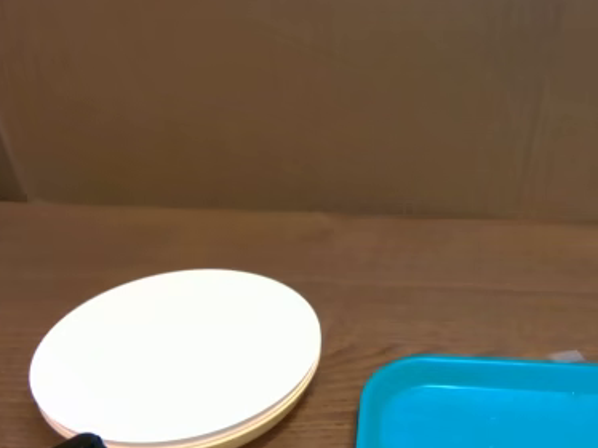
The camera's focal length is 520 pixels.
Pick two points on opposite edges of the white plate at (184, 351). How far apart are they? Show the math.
Actual size ≈ 18.6 cm
Opposite edges: (32, 393), (317, 321)
Size in pixels = √((317 - 32)² + (393 - 321)²) = 294 px
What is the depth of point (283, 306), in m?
0.41
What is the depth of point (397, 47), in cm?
52.7
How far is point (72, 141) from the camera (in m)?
0.61
